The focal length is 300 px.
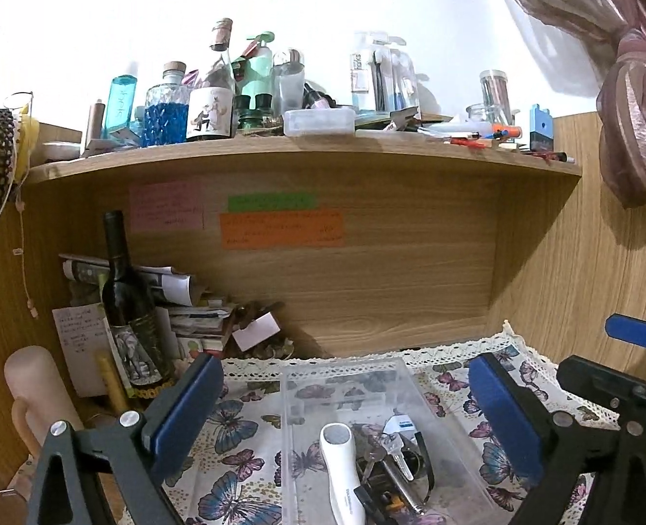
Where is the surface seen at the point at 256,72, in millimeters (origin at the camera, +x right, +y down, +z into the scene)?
(-101, -274, 360)

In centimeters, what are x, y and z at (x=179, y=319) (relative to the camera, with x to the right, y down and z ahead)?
(-20.8, 8.1, 39.0)

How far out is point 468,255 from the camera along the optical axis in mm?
543

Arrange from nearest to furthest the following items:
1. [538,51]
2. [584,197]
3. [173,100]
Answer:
[173,100] < [584,197] < [538,51]

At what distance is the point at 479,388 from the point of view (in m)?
0.093

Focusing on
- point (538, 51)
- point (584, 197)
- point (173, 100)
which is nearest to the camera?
point (173, 100)

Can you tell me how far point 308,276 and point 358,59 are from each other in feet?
1.253

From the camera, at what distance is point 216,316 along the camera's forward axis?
411 mm

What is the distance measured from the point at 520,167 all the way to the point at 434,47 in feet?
1.174

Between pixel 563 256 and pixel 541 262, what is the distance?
0.173 feet

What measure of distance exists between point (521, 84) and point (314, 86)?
16.37 inches

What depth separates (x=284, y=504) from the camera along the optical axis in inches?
8.95

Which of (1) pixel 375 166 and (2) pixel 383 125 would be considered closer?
(2) pixel 383 125

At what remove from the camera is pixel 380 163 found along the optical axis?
0.378 metres

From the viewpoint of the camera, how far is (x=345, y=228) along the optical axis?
509 millimetres

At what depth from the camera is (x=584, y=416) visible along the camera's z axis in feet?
0.834

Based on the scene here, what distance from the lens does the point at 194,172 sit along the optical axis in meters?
0.409

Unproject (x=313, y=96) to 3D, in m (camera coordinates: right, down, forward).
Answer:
(-0.017, -0.232, 0.373)

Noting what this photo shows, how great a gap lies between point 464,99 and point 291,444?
66.7 cm

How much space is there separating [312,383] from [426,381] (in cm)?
18.3

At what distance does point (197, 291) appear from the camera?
472 mm

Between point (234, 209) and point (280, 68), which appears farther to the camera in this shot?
point (234, 209)
